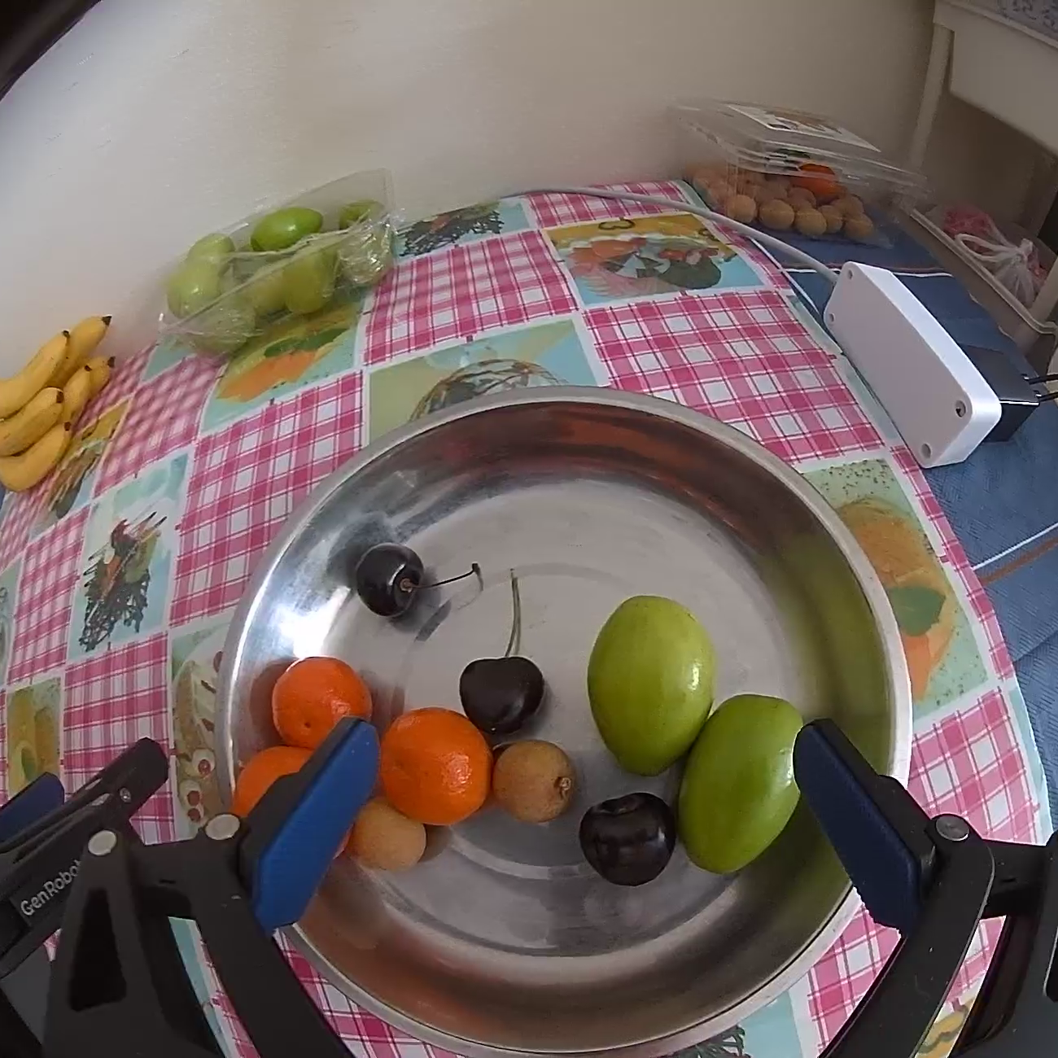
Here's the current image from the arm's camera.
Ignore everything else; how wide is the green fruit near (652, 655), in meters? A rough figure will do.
0.04 meters.
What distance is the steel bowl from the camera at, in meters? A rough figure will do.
0.13 meters.
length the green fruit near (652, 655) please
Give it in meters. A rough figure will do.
0.05 meters.
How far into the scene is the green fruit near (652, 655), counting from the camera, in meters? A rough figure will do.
0.14 meters.
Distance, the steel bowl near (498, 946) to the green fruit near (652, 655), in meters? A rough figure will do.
0.11 meters.
